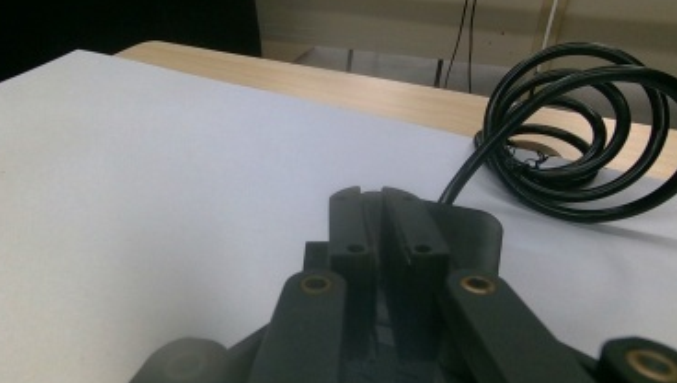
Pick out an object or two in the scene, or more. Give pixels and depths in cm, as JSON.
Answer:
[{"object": "black power adapter", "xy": [479, 240], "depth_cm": 14.5}, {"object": "coil", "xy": [593, 127], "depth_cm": 24.3}]

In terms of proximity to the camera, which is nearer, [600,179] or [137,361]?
[137,361]

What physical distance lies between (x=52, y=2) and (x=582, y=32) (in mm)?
1329

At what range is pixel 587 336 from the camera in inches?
6.81

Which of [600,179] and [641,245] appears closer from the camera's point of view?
[641,245]

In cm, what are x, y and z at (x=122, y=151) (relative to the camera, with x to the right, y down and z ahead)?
(-17.1, -3.1, 31.4)

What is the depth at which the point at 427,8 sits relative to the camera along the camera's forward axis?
1.32 metres

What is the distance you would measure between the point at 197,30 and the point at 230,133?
852 mm

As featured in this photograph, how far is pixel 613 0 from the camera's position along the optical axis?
3.613 feet

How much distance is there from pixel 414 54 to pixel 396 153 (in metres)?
1.25

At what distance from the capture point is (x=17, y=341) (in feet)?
0.63

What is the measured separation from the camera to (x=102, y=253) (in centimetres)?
23.2

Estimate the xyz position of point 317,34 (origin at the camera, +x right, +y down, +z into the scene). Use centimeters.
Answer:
(-8.2, -60.7, 154.9)

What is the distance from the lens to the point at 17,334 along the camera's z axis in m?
0.19

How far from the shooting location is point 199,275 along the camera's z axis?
0.21 meters

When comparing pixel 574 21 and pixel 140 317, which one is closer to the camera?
pixel 140 317

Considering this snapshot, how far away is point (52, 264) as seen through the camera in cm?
22.9

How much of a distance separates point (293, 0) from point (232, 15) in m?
0.46
